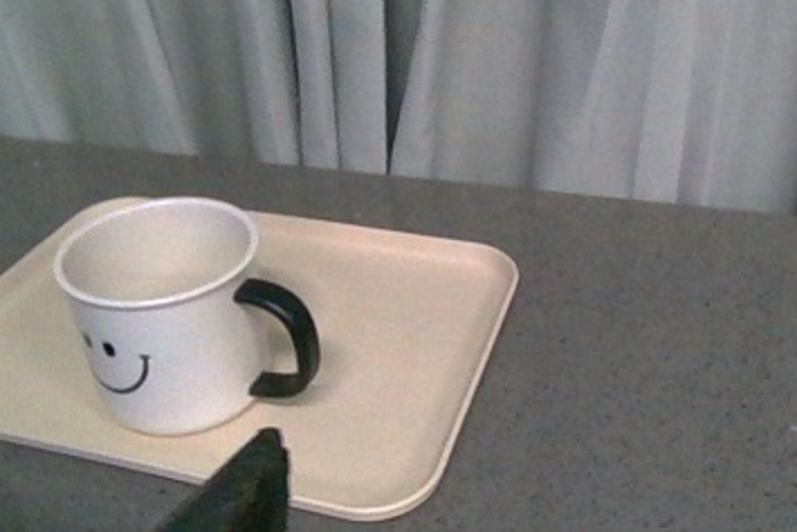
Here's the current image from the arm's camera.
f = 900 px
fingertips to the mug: 32.2 cm.
